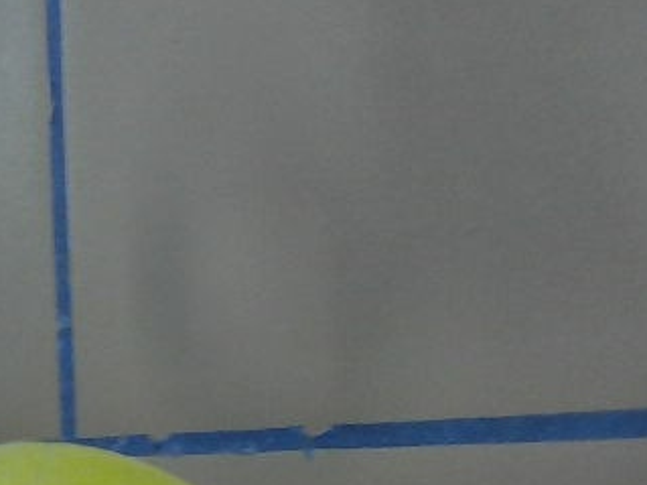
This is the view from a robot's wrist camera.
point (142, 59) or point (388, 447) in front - point (388, 447)
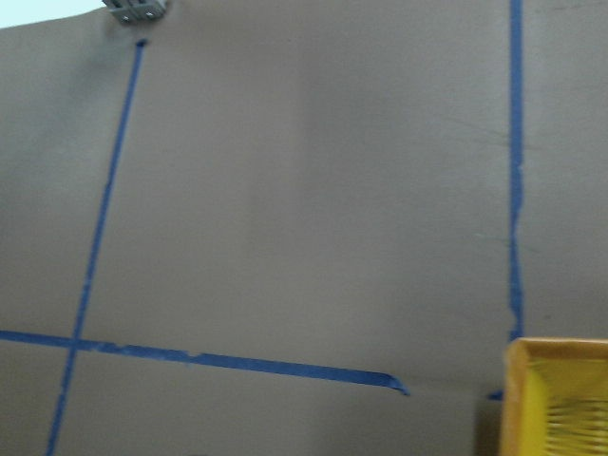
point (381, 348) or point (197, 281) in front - point (381, 348)
